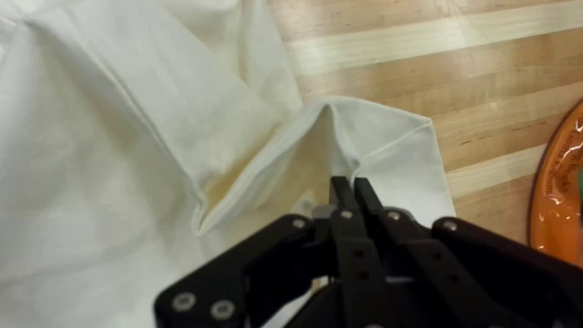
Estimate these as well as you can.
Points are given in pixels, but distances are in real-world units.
distance between the spot at column 32, row 175 and the spot at column 86, row 173 ... 1.1 inches.
viewer distance to the spot at column 70, row 281 ... 8.7 inches.
the spot at column 32, row 175 or the spot at column 441, row 146 farther away ... The spot at column 441, row 146.
the spot at column 528, row 14 to the spot at column 441, row 146 dist ... 5.9 inches.
the spot at column 397, row 80 to the spot at column 61, row 48 dist ... 9.3 inches.
depth at the spot at column 397, row 80 ... 10.9 inches.
